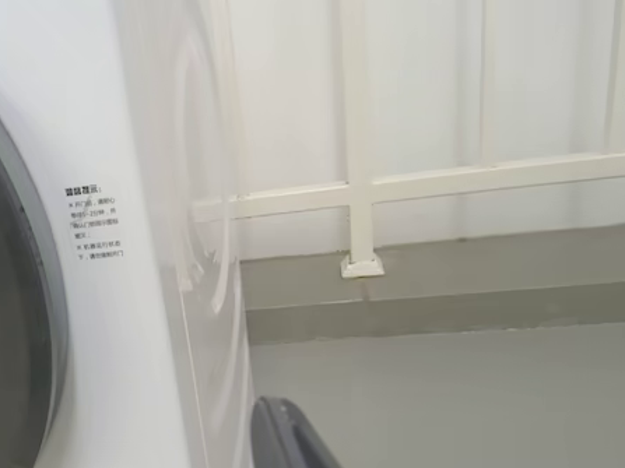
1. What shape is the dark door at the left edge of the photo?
Round
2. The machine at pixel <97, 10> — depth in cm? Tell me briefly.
Close to 34.5 cm.
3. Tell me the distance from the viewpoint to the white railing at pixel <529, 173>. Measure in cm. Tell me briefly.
Maybe 120.8 cm.
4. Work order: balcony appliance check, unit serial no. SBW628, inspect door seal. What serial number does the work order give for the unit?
SBW628
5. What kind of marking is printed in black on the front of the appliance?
Text
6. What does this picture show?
A white front-loading machine stands beside a white railing, with a grey ledge and floor next to it and a dark gripper tip at the bottom edge.
